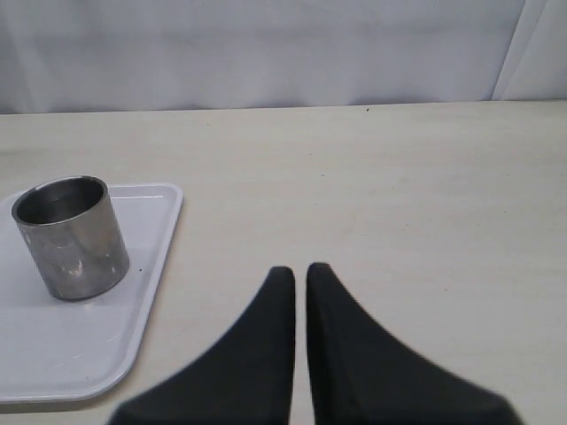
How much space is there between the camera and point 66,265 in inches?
13.90

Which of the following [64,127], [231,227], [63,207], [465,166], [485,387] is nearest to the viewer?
[485,387]

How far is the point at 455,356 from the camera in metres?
0.317

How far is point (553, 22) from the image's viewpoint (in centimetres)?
64.5

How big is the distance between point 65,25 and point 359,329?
2.393ft

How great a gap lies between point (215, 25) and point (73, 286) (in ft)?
1.470

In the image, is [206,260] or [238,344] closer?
[238,344]

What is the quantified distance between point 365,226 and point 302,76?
1.115 ft

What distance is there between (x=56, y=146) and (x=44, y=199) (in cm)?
28.8

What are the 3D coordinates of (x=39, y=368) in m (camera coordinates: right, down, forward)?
(-0.176, 0.126, 0.319)

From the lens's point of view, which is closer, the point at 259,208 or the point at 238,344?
the point at 238,344

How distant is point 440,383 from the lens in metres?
0.063

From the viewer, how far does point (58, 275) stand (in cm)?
35.8

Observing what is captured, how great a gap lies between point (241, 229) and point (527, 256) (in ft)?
0.889

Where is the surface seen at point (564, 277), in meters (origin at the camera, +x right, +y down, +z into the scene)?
(0.243, 0.071, 0.379)

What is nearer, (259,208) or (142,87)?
(259,208)

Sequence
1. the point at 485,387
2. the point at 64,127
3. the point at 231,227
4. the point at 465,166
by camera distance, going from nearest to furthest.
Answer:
the point at 485,387 → the point at 231,227 → the point at 465,166 → the point at 64,127

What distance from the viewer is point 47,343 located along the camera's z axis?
13.31 inches

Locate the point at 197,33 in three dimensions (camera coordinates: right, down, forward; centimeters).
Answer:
(-12.9, -24.5, 66.6)

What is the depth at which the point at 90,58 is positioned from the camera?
2.269ft

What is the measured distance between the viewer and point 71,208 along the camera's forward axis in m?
0.388

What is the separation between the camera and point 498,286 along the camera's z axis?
0.373m

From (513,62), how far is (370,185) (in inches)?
14.11
